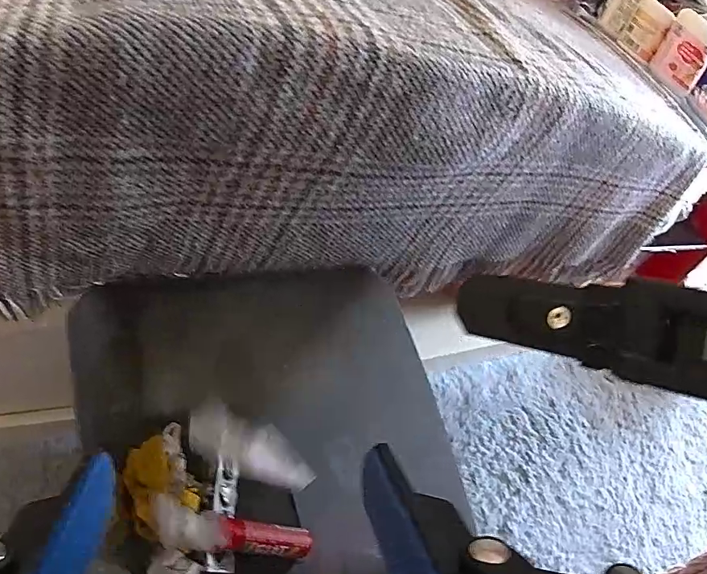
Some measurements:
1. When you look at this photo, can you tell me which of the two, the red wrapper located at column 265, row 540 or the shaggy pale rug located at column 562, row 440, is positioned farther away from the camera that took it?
the shaggy pale rug
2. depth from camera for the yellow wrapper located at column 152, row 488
approximately 19.2 centimeters
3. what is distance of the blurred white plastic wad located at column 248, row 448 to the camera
approximately 22.4 centimeters
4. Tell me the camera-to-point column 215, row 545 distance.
approximately 18.9 centimeters
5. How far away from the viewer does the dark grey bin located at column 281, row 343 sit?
approximately 26.2 centimeters
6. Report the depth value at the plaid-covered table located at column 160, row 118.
approximately 15.8 centimeters
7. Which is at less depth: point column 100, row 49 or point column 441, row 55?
point column 100, row 49
